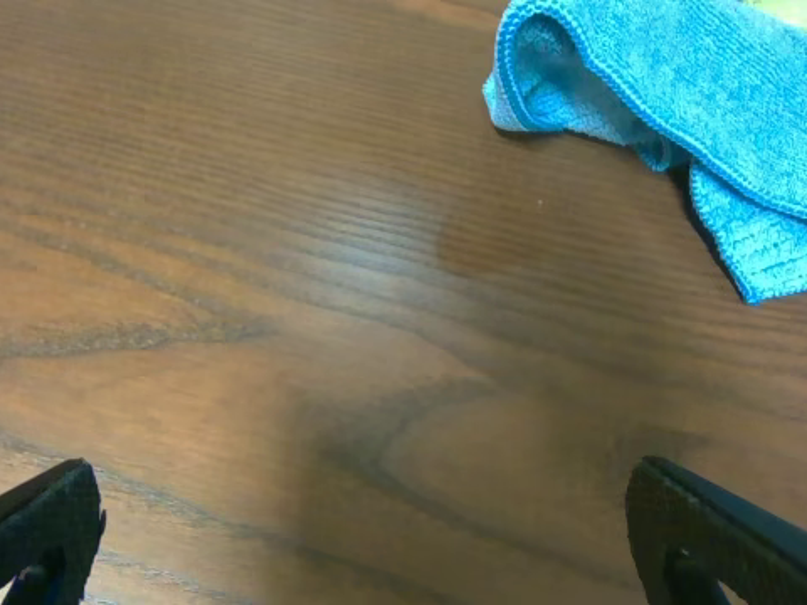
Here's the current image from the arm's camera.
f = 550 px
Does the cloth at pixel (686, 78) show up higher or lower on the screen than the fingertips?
In the image, the cloth at pixel (686, 78) appears higher than the fingertips.

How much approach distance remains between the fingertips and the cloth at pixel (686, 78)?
Approximately 5.9 in.

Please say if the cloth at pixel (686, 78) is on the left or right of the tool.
Easy: right.

